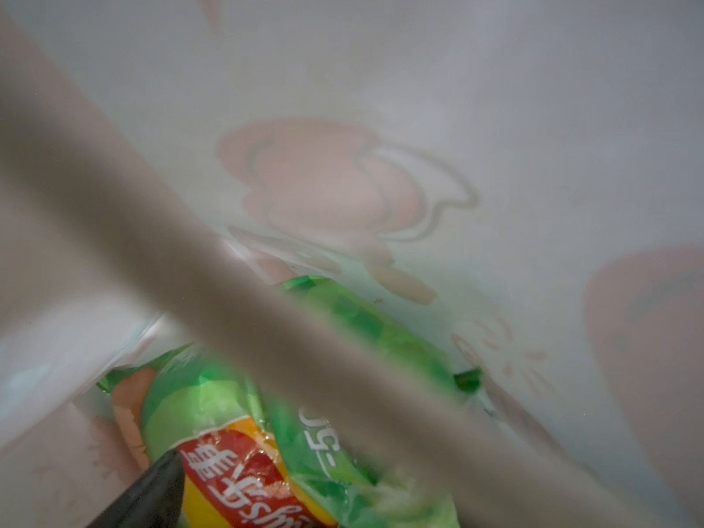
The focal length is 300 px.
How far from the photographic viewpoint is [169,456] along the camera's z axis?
6.3 cm

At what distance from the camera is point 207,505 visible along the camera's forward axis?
6.1 cm

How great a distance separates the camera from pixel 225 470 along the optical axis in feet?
0.24

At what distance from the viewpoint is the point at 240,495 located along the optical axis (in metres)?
0.09

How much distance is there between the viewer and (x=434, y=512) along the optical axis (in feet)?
0.22

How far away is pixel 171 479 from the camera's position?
2.29 inches

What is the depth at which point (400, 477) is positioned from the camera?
8.7cm

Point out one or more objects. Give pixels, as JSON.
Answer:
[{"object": "green chip bag", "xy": [216, 412]}]

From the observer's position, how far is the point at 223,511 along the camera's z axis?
0.07m
